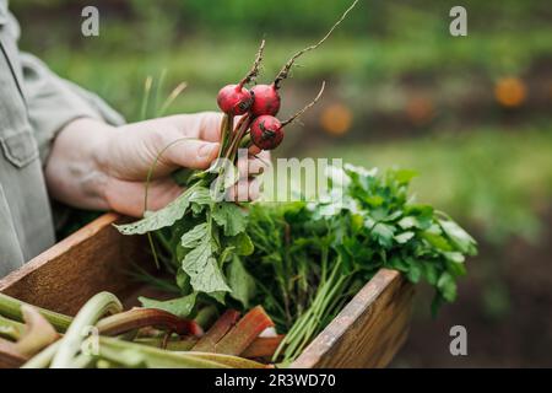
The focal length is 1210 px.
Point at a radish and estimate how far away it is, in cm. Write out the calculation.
Position in the image: (275, 128)
Edge pixels: (253, 143), (325, 85)
Span in pixels = sqrt((325 - 253)^2 + (143 - 85)^2) = 92 px
Real span: about 8.5 cm
Depth = focal length * real span / span in pixels = 1210 * 8.5 / 92 = 111.8 cm
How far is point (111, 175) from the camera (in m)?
1.32
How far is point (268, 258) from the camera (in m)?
1.27
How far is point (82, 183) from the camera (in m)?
1.34
